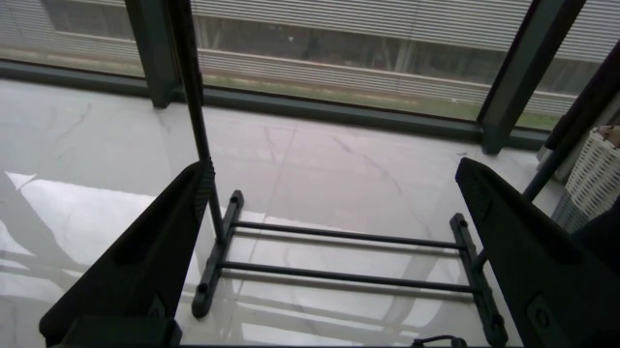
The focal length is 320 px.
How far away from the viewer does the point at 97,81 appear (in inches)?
55.83

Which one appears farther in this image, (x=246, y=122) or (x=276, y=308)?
(x=246, y=122)

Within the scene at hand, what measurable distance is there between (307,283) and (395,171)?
0.564m

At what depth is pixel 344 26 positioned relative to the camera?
123.7 cm

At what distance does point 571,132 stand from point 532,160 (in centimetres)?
86.0

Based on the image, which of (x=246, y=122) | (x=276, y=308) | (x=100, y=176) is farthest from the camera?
(x=246, y=122)

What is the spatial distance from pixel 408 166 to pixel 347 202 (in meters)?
0.320

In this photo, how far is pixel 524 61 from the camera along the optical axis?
117.2 centimetres

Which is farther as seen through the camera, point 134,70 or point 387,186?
point 134,70

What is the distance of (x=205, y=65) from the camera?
1.416m

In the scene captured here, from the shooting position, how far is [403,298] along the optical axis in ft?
2.666

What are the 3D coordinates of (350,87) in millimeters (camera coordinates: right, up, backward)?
(201, 394, -1398)

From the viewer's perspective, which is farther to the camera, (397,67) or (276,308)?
(397,67)

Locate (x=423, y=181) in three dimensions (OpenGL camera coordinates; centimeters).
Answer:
(43.2, -1.9, -114.2)

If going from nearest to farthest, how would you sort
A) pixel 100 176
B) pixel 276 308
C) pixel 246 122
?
pixel 276 308
pixel 100 176
pixel 246 122

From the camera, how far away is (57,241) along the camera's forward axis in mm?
855

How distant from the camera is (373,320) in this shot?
0.765m

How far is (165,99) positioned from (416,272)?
1202 millimetres

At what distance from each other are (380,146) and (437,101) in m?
0.368

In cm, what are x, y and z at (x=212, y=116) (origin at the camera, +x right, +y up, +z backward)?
(-39.7, 25.7, -135.7)

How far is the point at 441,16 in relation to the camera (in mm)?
1167

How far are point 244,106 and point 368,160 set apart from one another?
602 millimetres

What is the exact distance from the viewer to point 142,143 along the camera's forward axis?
1184 millimetres
